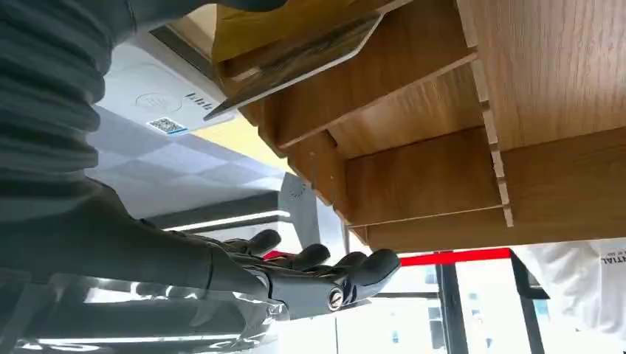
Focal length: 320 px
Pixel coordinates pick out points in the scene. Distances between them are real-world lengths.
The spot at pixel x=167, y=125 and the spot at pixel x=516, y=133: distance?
255 millimetres

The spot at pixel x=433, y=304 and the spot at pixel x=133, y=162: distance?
3142 millimetres

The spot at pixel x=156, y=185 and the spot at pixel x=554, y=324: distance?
3797 millimetres

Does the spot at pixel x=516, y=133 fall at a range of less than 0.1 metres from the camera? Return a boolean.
false

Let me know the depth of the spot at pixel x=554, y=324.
2786 millimetres

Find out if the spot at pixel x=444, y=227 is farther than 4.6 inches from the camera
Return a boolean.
true

